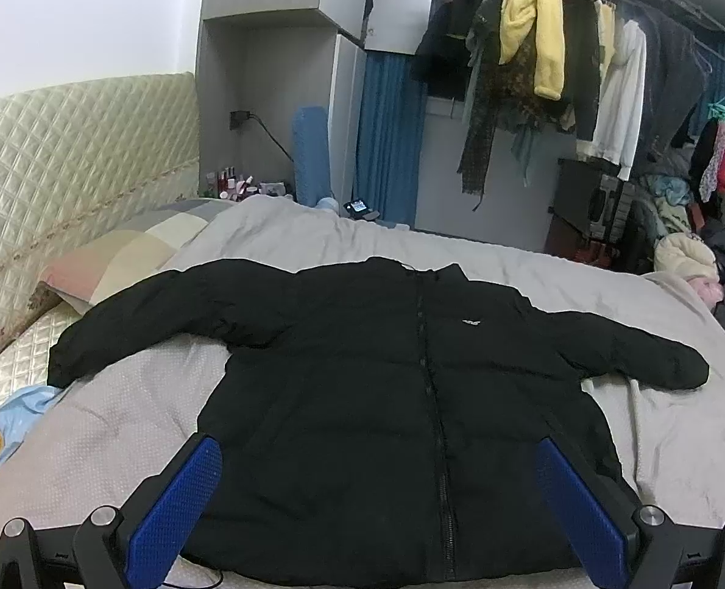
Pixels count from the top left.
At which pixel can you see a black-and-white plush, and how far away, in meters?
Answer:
I can't find the black-and-white plush in this picture.
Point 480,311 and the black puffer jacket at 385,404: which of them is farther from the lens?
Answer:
The farther one is point 480,311.
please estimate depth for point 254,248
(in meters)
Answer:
About 0.932 metres from the camera.
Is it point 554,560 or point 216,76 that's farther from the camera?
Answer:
I think point 216,76.
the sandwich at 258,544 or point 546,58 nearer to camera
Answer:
I can't find the sandwich in this picture.
